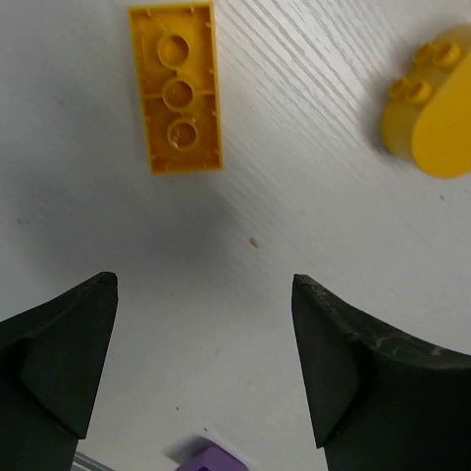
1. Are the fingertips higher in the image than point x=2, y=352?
Yes.
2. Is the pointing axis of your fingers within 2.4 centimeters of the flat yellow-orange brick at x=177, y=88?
no
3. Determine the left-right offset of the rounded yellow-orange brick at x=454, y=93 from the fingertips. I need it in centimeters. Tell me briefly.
Looks like 9.8 centimeters right.
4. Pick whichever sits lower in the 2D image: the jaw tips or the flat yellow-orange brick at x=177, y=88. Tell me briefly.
The jaw tips are lower in the 2D image.
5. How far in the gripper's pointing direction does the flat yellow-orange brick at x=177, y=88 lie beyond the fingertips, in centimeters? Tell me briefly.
About 6.3 centimeters, forward only.
